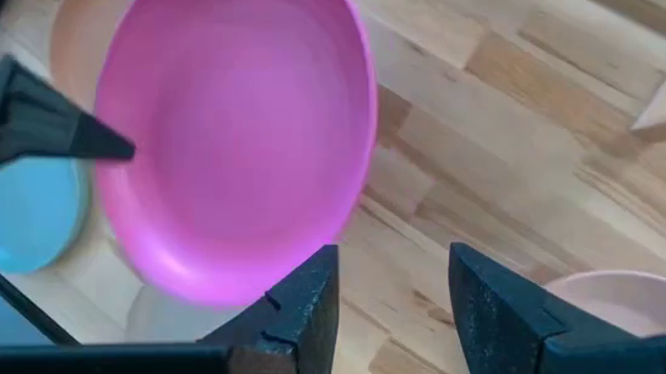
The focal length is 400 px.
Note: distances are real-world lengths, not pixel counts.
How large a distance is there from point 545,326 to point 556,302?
11 millimetres

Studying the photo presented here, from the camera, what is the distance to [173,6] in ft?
0.808

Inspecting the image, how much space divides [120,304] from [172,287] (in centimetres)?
25.0

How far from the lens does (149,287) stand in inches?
16.19

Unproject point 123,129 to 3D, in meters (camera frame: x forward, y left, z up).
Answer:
(0.268, 0.137, 0.038)

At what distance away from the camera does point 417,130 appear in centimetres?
33.8

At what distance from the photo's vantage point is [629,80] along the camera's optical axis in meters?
0.289

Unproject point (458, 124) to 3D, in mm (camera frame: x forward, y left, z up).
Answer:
(328, -105, 52)

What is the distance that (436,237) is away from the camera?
33.7 centimetres

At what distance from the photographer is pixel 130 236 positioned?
0.837ft

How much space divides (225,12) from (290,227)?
13.2 centimetres

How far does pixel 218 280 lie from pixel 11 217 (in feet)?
1.253

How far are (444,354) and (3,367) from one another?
35.3 cm

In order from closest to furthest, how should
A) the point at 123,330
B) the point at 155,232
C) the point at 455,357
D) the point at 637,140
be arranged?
the point at 155,232 < the point at 637,140 < the point at 455,357 < the point at 123,330

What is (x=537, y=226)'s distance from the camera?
0.312 metres

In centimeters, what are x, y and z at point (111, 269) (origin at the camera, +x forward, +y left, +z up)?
(43.8, 23.8, -8.9)

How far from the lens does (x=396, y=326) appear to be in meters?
0.350

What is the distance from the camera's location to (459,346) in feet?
1.096

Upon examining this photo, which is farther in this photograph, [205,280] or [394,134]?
[394,134]

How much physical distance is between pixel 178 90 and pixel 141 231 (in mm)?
93

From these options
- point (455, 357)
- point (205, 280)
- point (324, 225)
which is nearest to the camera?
point (324, 225)

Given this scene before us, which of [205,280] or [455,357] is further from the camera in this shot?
[455,357]
